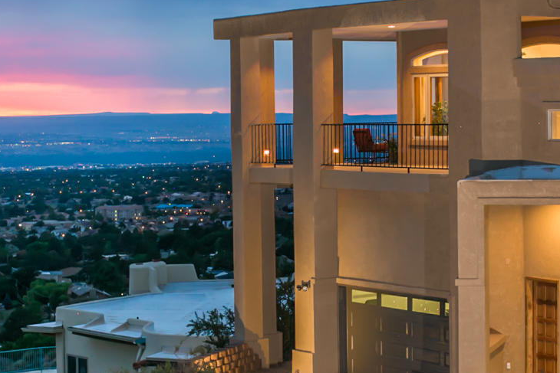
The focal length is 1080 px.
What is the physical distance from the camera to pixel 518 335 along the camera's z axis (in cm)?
1960

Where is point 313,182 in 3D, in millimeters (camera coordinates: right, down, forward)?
(664, -73, 21580)

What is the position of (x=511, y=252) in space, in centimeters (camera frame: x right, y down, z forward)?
(417, 119, 1950)

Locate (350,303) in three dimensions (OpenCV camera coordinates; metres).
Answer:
(1.45, 2.39, 22.01)

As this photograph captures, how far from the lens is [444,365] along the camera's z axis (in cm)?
2016

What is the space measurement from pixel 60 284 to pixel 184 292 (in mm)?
47802

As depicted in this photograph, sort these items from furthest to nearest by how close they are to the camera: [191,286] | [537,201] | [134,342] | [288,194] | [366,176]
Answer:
1. [288,194]
2. [191,286]
3. [134,342]
4. [366,176]
5. [537,201]

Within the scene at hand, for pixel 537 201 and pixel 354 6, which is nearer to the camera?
pixel 537 201

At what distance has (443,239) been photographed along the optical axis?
65.6 feet

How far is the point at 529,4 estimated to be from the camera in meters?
18.7

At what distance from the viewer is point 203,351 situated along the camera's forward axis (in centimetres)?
2228

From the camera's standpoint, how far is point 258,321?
23.2 meters

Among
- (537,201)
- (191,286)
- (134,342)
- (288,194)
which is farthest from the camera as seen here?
(288,194)

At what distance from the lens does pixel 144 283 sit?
3336 centimetres

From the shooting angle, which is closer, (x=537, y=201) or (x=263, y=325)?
(x=537, y=201)

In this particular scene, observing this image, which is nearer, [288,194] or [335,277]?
[335,277]

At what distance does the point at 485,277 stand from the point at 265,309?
683 centimetres

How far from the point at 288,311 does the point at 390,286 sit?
13.3 feet

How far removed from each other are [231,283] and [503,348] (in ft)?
52.7

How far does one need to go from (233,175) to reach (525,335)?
294 inches

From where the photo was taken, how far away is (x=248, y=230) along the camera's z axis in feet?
76.6

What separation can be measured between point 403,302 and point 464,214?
3880 mm

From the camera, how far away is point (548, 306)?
63.6 feet
